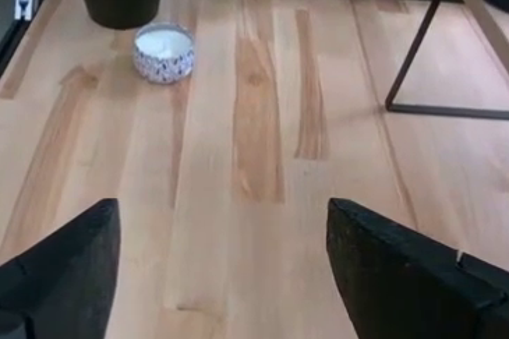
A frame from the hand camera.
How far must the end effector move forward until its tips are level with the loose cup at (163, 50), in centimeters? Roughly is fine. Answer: 34 centimetres
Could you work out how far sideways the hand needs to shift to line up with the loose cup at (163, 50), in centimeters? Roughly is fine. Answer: Left by 4 centimetres
